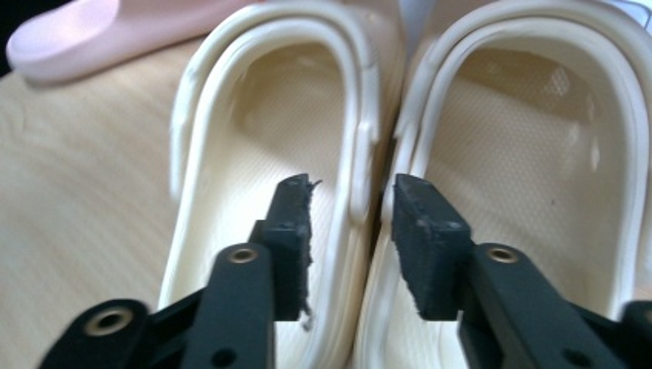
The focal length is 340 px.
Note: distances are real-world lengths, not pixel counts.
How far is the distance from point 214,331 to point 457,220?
2.10 inches

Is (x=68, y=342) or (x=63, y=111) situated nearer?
(x=68, y=342)

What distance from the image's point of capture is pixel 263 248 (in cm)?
7.6

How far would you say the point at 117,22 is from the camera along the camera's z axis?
29.3 cm

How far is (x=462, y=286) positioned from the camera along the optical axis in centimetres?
7.3

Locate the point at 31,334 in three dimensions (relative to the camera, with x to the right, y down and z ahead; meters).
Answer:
(-0.167, 0.086, 0.189)

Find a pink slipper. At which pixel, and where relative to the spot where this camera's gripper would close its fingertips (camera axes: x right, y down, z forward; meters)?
(85, 36), offset (-0.221, -0.138, 0.181)

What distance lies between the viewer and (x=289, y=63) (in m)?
0.188

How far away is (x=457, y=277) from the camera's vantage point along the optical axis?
7.3 cm

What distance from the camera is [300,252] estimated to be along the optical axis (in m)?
0.079

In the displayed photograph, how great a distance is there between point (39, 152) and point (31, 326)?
5.62 inches

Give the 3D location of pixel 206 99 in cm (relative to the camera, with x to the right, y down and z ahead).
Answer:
(-6.0, -4.3, 17.0)

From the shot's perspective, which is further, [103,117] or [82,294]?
[103,117]

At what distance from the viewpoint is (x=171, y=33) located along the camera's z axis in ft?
1.002

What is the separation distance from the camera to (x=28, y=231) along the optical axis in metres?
0.227

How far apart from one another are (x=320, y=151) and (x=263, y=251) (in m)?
0.122

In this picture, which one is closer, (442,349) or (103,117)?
(442,349)
